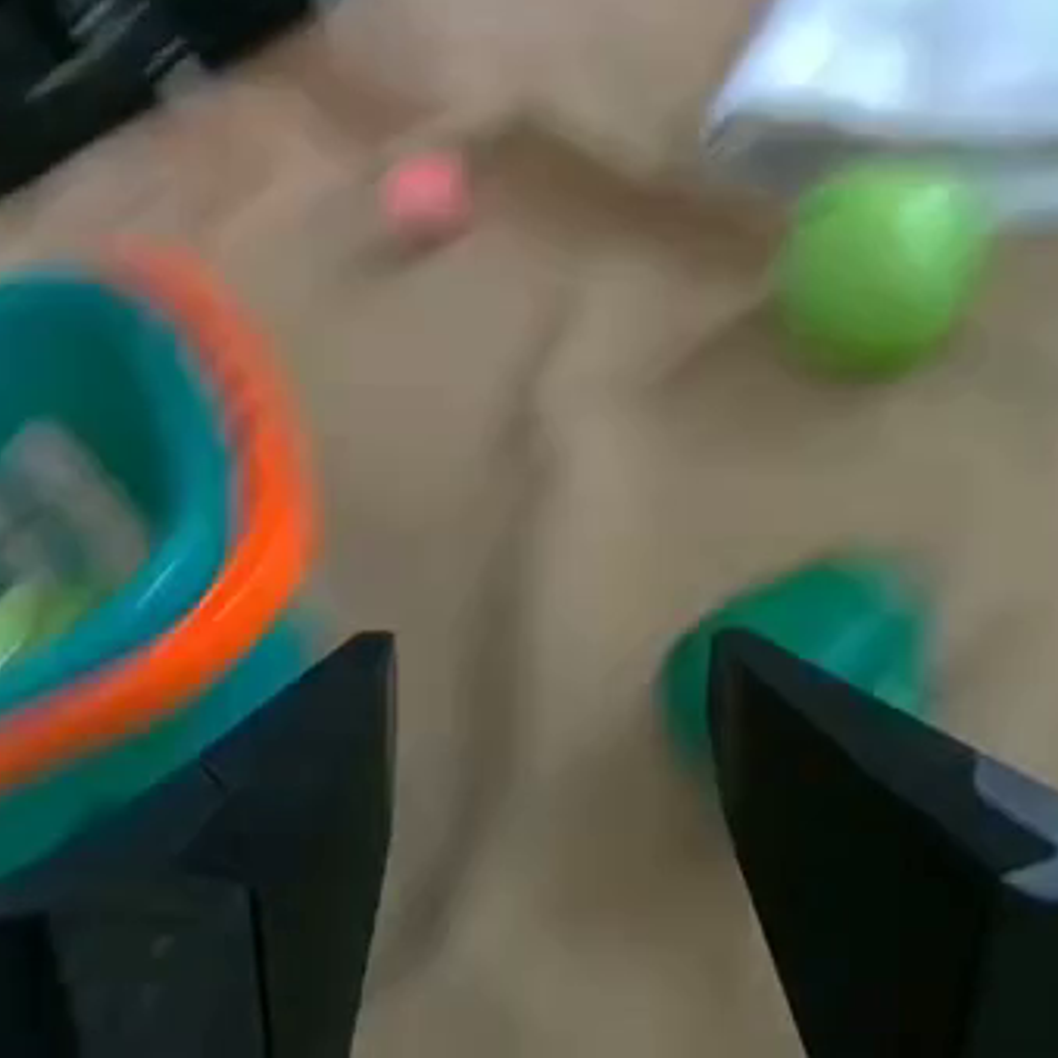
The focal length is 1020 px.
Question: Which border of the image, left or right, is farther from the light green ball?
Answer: left

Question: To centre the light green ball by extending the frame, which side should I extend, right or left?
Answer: right

